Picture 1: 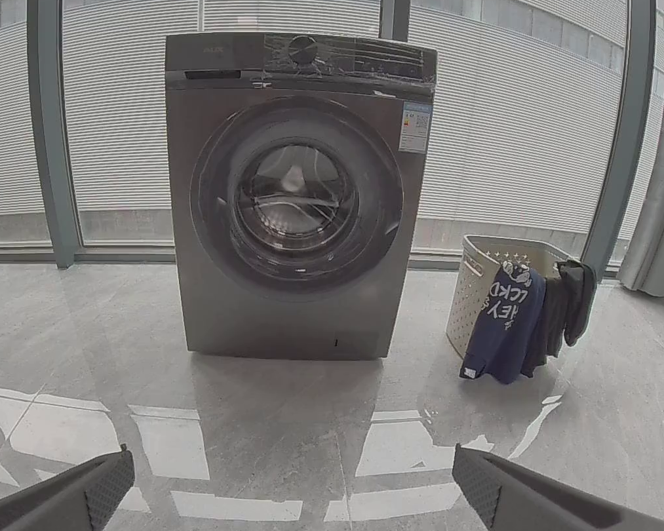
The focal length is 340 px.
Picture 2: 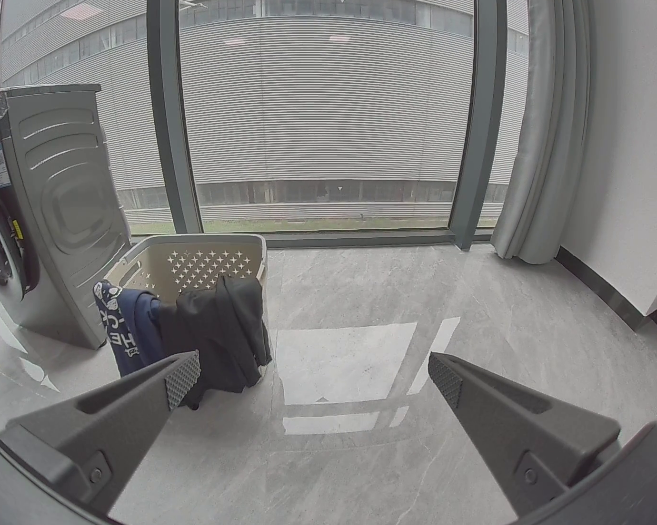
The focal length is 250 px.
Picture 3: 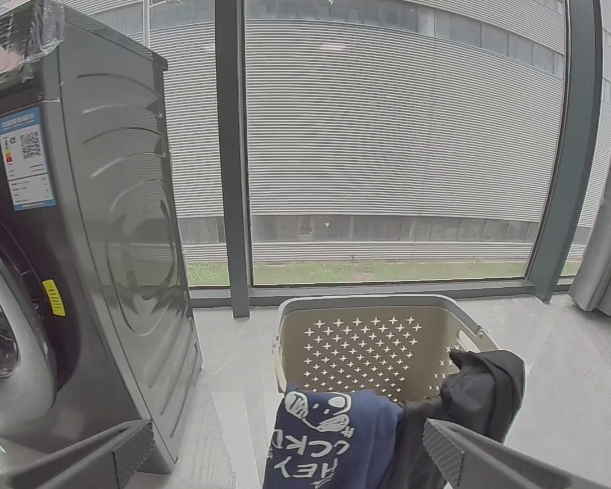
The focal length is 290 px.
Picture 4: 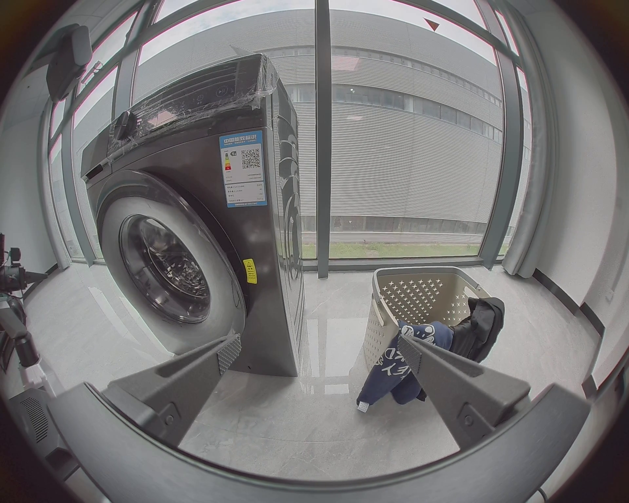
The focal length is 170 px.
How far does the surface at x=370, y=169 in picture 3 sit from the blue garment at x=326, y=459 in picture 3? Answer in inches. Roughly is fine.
39
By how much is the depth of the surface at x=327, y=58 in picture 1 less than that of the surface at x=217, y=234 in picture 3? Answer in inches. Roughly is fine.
18
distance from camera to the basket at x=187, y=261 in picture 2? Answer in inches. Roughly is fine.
26
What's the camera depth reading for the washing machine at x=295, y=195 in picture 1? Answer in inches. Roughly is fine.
31
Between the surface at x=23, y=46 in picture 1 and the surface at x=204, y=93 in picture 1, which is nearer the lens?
surface at x=204, y=93 in picture 1
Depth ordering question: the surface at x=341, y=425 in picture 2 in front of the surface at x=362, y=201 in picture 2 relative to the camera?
Yes.
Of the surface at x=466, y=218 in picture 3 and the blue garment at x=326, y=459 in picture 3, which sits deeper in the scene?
surface at x=466, y=218 in picture 3
